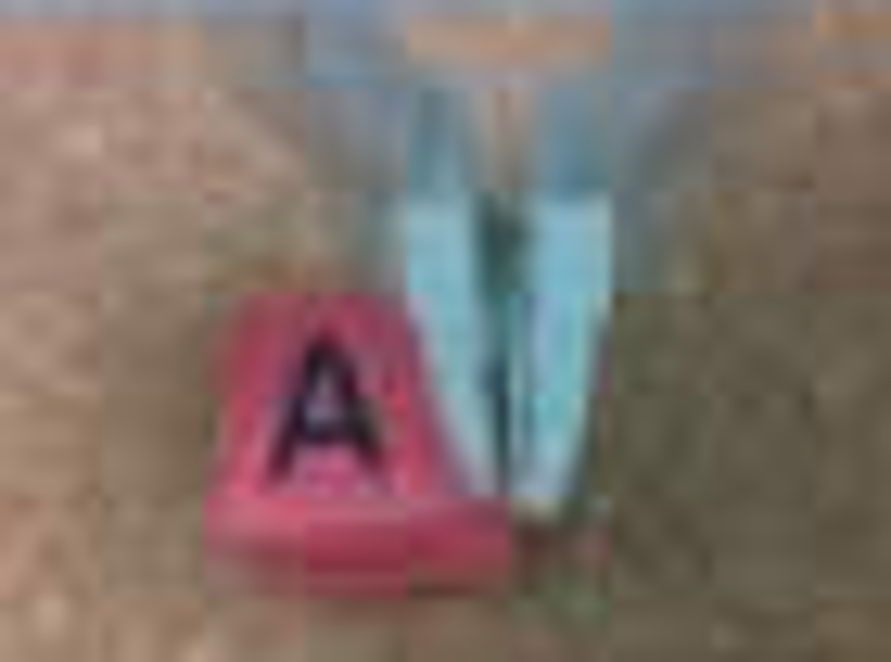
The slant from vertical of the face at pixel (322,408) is 86 deg.
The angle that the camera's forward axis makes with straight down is 26 deg.
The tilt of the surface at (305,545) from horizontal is 88 deg.
